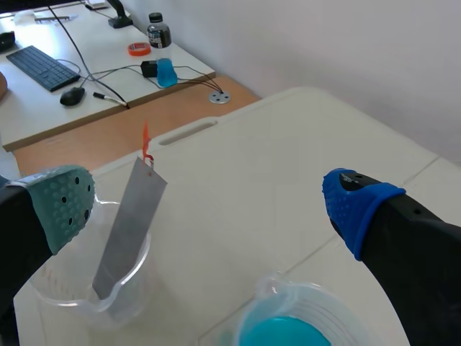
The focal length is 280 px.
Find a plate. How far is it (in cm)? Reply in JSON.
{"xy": [130, 224], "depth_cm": 24.0}
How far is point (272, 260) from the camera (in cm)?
30.2
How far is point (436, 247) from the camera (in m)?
0.065
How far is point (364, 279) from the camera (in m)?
0.286
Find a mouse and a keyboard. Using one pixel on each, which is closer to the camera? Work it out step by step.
Mouse: pixel (73, 96), depth ≈ 88.7 cm
Keyboard: pixel (43, 66), depth ≈ 103.8 cm
Depths: 88.7 < 103.8
Closer to the camera: mouse
